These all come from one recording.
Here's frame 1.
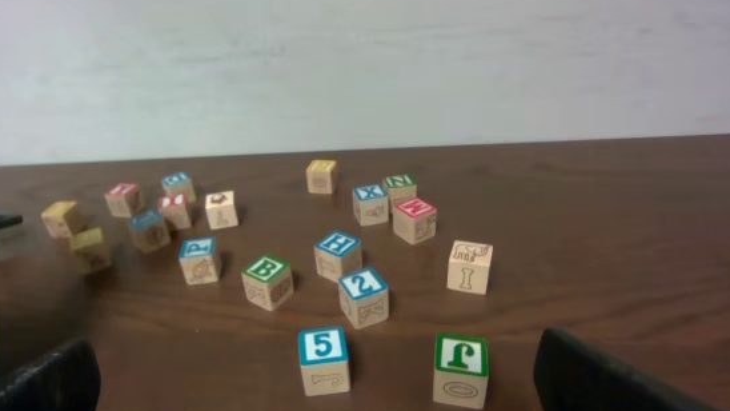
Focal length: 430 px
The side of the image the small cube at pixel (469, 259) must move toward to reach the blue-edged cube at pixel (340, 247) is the left.
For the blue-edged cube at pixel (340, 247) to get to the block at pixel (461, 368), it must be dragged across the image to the right.
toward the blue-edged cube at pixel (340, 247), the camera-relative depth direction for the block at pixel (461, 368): farther
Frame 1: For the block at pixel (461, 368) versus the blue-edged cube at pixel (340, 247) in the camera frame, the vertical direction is down.
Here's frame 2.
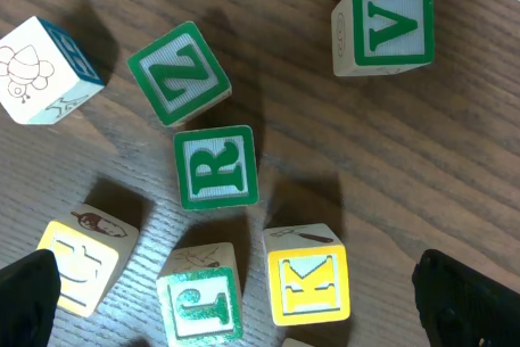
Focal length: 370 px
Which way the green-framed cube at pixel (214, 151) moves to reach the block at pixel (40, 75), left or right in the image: left.
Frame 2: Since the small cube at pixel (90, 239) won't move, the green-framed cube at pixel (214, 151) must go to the left in the image to meet it.
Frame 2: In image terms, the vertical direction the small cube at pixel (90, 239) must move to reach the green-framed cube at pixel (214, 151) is up.
